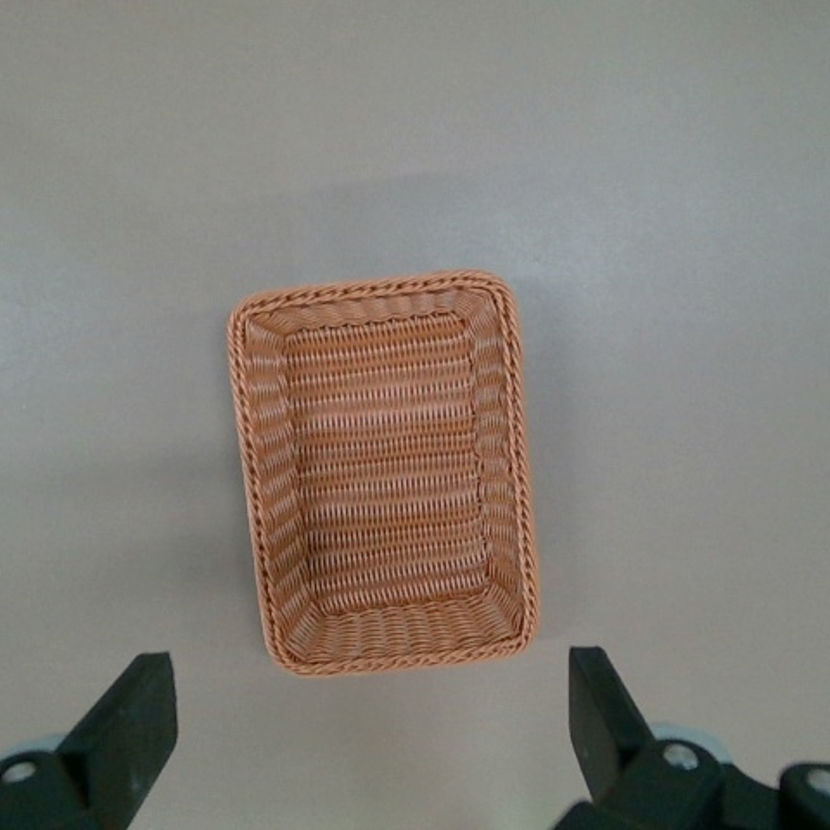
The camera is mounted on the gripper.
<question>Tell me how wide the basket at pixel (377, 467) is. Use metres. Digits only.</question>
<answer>0.241</answer>
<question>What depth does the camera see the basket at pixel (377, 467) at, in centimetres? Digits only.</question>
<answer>63.1</answer>
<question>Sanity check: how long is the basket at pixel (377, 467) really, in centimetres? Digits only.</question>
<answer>33.8</answer>
